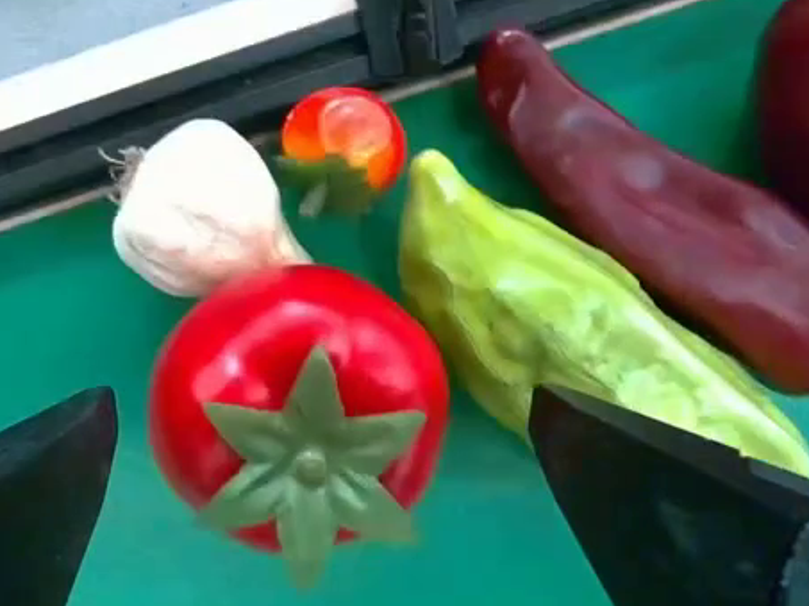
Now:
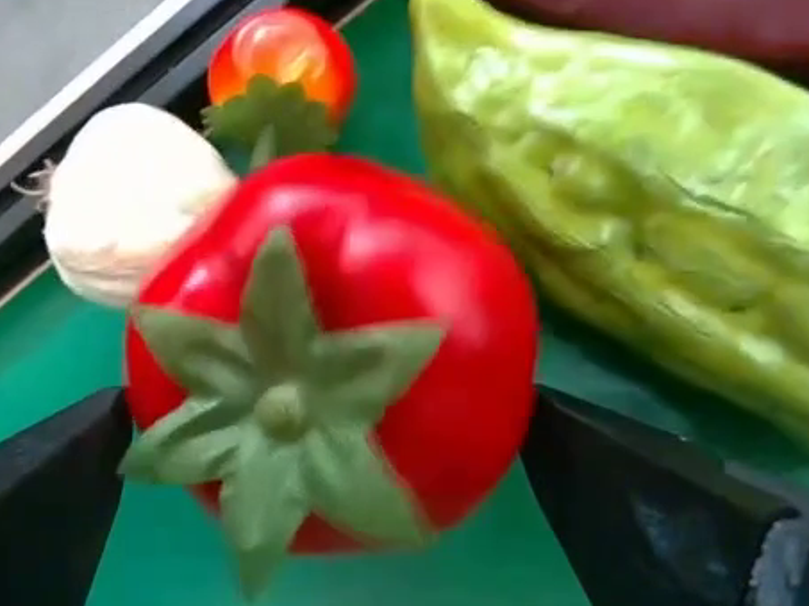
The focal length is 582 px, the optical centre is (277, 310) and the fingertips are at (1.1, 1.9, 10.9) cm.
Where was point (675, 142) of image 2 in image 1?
[571, 331]
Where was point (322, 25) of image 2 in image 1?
[388, 121]
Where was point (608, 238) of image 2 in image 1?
[518, 379]
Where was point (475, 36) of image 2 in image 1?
[456, 212]
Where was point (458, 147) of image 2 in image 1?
[431, 288]
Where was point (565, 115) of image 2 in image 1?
[509, 293]
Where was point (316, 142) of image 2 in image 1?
[355, 210]
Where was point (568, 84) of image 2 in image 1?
[514, 271]
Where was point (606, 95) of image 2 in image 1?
[537, 286]
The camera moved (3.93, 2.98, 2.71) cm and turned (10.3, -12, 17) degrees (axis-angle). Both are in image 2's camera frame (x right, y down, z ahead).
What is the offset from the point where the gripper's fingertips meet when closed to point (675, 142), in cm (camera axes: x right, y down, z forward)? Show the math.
In image 1: (571, 331)
Lens distortion: small
Without the rotation = (571, 331) rotated by (-10.3, 12, -17) degrees = (756, 325)
Disparity in y = 325 - 142 = 183 px
Pixels from centre = 325 - 310 = 15 px
Depth = (focal length × move down - pixels from centre × move ahead) / disparity = (582 × 2.98 - 15 × 2.71) / 183 = (1734.36 - 40.65) / 183 = 1693.71 / 183 = 9.3 cm
Right of the camera = (x - centre x) × depth / focal length = (675 - 277) × 9.3 / 582 = 6.4 cm
Down from the camera = (y - centre y) × depth / focal length = (142 - 310) × 9.3 / 582 = -2.7 cm
Offset = (right, down, depth) - fingertips = (6.4, -2.7, 9.3) - (1.1, 1.9, 10.9) = (5.3, -4.6, -1.6) cm
Between the fingers? no
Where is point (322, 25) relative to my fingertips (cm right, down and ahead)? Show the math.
In image 1: (388, 121)
Lens distortion: small
Without the rotation = (388, 121) rotated by (-10.3, 12, -17) degrees = (465, 181)
Disparity in y = 181 - 25 = 156 px
Pixels from centre = 181 - 310 = -129 px
Depth = (focal length × move down - pixels from centre × move ahead) / disparity = (582 × 2.98 - (-129) × 2.71) / 156 = (1734.36 - (-349.59)) / 156 = 2083.95 / 156 = 13.4 cm
Right of the camera = (x - centre x) × depth / focal length = (322 - 277) × 13.4 / 582 = 1.0 cm
Down from the camera = (y - centre y) × depth / focal length = (25 - 310) × 13.4 / 582 = -6.6 cm
Offset = (right, down, depth) - fingertips = (1.0, -6.6, 13.4) - (1.1, 1.9, 10.9) = (-0.1, -8.5, 2.5) cm
Between the fingers? no
